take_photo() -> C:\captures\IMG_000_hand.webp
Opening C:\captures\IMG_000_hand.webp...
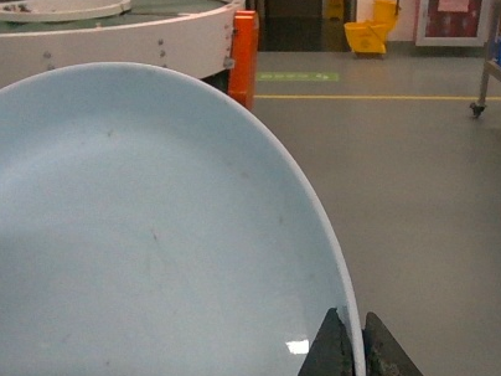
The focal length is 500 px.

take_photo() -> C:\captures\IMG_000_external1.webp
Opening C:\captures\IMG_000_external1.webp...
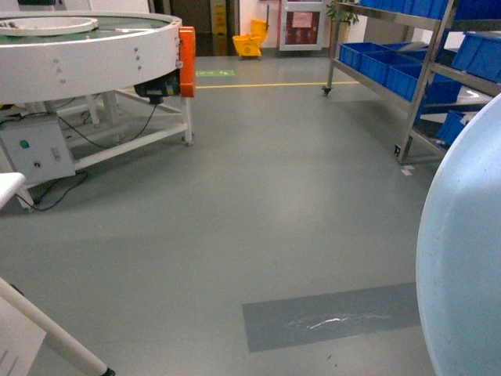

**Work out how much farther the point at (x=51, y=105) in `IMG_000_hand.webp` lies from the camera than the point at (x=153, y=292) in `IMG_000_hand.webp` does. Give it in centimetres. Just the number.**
2.0

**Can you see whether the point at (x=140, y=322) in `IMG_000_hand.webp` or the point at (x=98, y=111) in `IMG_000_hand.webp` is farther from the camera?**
point at (x=98, y=111) in `IMG_000_hand.webp`

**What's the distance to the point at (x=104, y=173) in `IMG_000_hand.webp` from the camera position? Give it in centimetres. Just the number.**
14.8

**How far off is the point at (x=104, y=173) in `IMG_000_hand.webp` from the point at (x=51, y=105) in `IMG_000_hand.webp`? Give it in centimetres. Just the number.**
2.4

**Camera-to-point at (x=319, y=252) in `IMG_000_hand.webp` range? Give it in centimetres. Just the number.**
9.6

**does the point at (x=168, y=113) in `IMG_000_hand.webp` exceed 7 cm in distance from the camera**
Yes.

